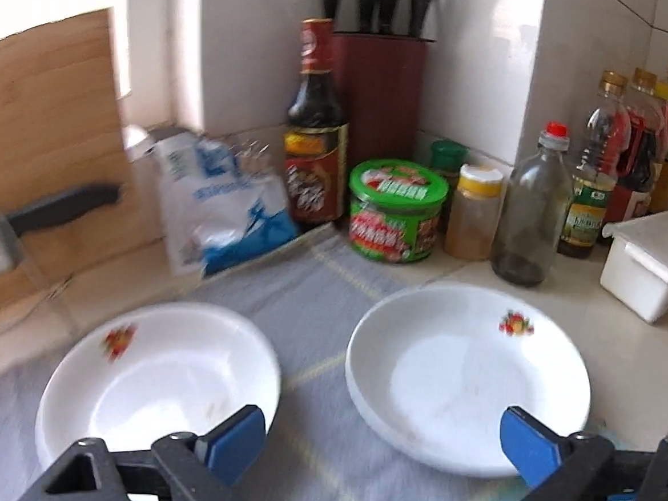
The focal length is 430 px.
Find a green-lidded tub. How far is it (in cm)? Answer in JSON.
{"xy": [395, 201], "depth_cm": 40.4}
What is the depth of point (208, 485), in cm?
7.4
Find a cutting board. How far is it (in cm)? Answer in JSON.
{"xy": [56, 111], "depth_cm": 27.0}
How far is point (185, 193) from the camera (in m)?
0.39
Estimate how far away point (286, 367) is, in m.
0.33
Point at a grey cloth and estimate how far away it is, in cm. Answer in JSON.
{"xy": [323, 469], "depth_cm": 26.1}
